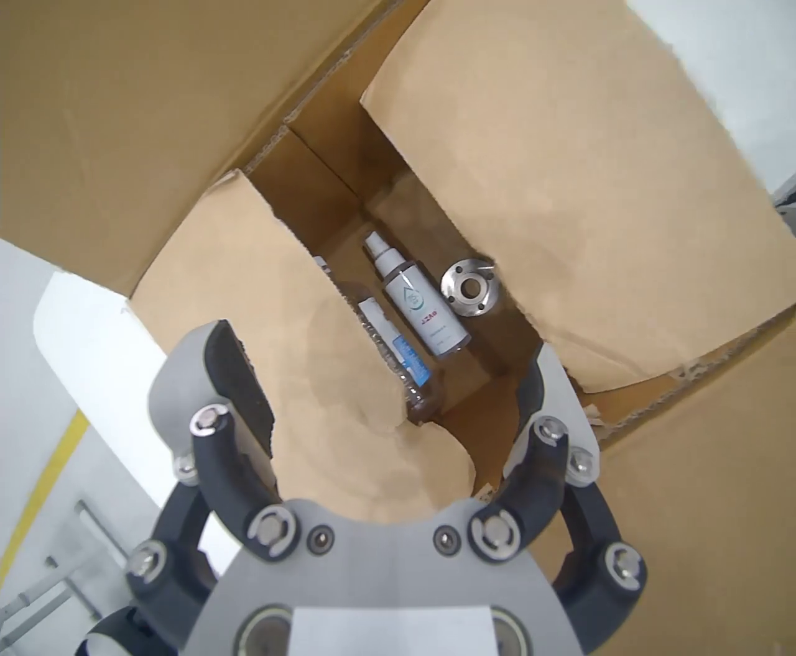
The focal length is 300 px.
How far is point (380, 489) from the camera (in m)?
0.163
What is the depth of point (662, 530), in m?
0.122
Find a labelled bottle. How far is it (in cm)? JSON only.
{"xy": [413, 294], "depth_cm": 25.2}
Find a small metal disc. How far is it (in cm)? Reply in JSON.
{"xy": [468, 286], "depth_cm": 27.9}
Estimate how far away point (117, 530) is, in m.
1.315
